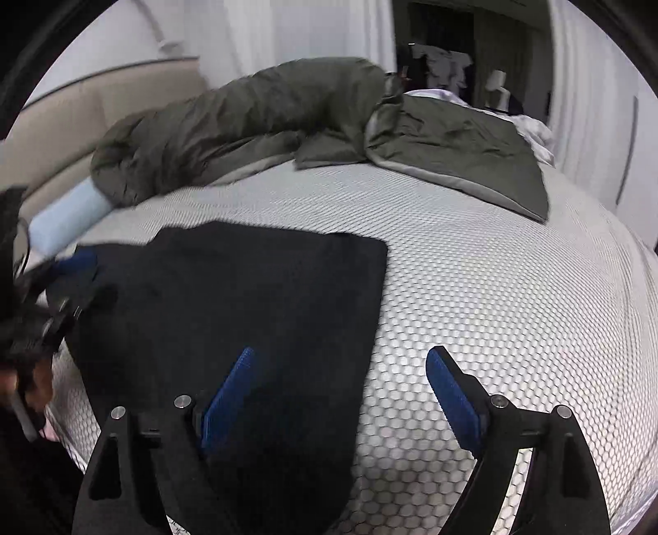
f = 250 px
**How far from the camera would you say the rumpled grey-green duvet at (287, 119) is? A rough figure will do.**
roughly 0.61 m

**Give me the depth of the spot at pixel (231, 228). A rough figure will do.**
roughly 0.24 m

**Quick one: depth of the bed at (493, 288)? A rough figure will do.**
roughly 0.22 m

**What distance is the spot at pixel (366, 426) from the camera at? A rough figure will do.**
roughly 0.13 m

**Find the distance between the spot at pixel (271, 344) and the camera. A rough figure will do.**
roughly 0.15 m

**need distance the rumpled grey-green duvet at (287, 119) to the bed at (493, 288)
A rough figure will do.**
roughly 0.68 m

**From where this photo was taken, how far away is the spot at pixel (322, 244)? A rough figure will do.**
roughly 0.22 m

